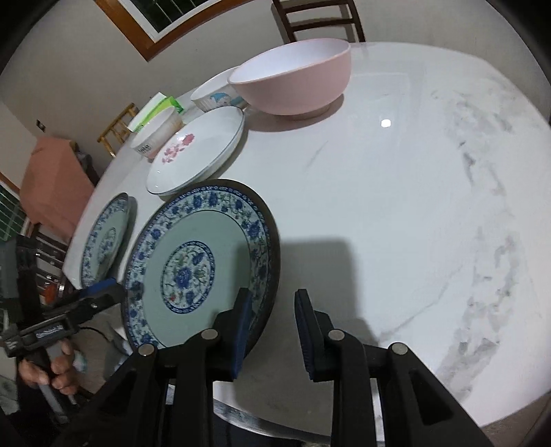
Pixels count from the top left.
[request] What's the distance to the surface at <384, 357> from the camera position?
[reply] I'd estimate 62 millimetres.
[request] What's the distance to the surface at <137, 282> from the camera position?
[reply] I'd estimate 204 millimetres.
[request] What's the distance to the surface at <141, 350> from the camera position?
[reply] I'd estimate 61 millimetres.
